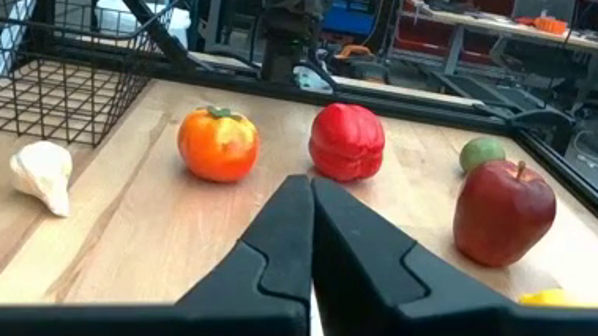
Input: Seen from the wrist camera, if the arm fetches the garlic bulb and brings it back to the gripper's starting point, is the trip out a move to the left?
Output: Yes
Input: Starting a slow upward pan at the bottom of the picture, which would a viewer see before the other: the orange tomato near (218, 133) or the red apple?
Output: The red apple
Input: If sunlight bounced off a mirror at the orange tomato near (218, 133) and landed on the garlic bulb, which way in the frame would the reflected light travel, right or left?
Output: Left
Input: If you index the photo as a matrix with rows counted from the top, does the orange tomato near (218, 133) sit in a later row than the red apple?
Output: No
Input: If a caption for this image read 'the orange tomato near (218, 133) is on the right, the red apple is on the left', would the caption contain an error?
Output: Yes
